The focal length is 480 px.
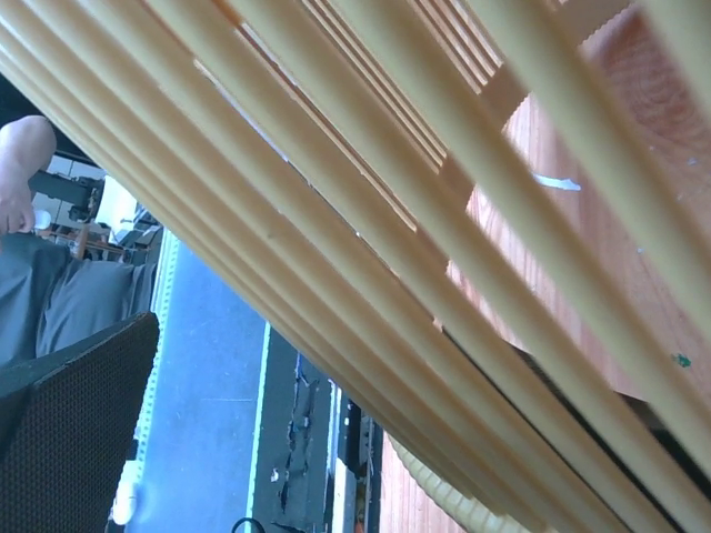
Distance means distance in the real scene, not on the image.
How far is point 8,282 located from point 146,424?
0.666 meters

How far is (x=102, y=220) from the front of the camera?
3.234ft

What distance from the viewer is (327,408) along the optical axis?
33.5cm

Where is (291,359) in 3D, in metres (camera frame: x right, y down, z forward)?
(-0.051, 0.074, 0.379)

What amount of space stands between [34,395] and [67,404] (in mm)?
11

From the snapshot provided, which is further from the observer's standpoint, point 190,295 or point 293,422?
point 190,295

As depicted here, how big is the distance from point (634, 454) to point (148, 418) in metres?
0.724

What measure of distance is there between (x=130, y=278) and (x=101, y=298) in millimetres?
83

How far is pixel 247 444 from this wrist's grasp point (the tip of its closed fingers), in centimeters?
30.7

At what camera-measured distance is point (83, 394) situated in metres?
0.098

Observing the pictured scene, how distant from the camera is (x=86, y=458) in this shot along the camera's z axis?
0.100 m

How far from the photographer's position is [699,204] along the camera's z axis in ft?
0.596

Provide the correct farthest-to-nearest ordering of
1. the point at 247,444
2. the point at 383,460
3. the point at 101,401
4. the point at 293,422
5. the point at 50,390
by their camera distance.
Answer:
the point at 247,444 → the point at 293,422 → the point at 383,460 → the point at 101,401 → the point at 50,390

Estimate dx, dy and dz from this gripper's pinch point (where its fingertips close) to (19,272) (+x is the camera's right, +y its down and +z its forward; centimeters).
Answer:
(-78.6, -0.4, 92.6)

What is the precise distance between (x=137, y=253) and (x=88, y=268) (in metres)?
0.147

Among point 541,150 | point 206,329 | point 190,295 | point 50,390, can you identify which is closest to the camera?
point 50,390

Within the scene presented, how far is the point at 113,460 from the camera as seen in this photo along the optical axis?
0.374 feet

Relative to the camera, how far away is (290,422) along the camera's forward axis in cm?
35.8

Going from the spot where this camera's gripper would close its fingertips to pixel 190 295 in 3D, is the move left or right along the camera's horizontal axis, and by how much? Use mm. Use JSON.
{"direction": "left", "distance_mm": 203}

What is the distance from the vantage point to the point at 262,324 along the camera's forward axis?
434mm

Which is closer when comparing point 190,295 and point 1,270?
point 190,295

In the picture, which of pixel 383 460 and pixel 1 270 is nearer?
pixel 383 460

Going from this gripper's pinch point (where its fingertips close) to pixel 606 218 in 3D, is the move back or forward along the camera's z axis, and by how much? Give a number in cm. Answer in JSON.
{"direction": "forward", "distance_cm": 5.9}

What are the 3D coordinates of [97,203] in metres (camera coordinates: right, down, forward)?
(-0.560, -0.136, 0.989)

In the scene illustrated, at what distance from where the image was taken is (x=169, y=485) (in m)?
0.543

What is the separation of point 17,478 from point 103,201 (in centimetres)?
104.1

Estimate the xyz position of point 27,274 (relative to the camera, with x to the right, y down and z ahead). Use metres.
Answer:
(-0.791, 0.020, 1.082)
